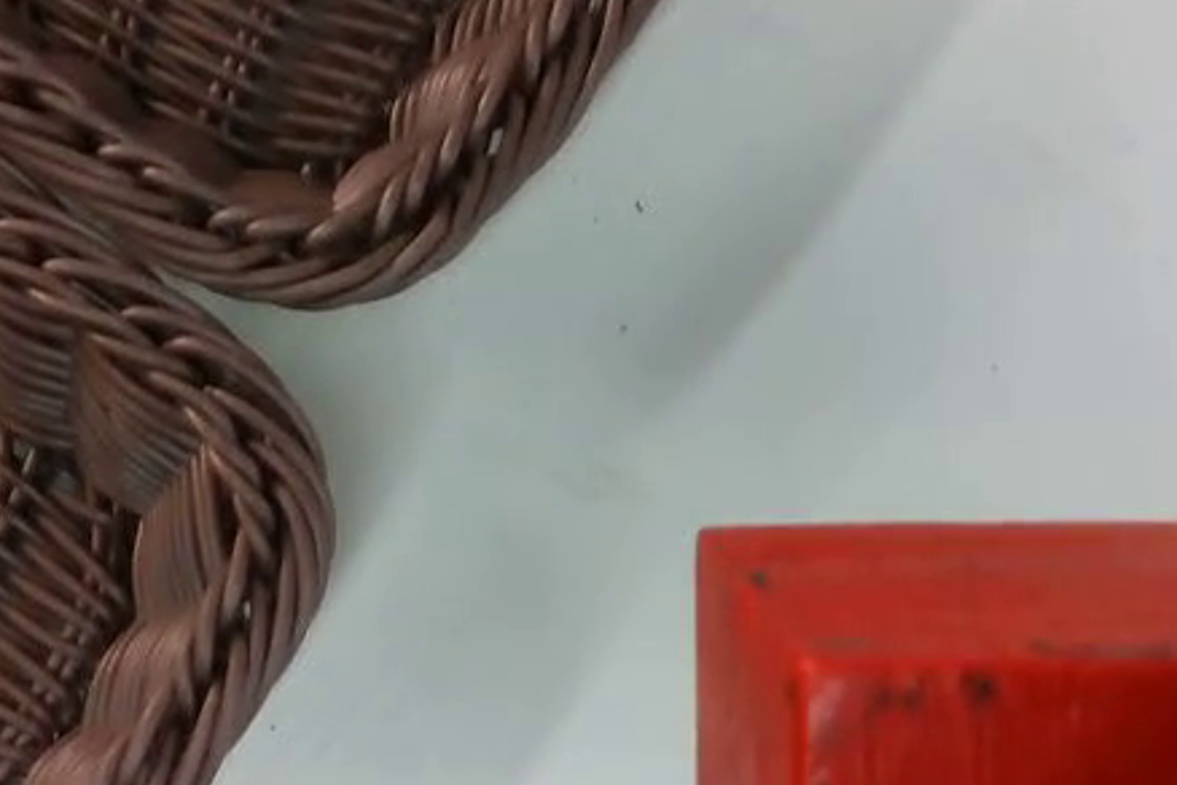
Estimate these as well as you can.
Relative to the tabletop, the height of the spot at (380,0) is 0.016 m.
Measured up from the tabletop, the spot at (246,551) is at 0.063 m.
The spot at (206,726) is 0.061 m above the tabletop.
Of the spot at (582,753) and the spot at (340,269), the spot at (582,753) is lower.
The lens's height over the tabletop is 0.312 m.
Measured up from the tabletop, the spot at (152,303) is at 0.061 m.
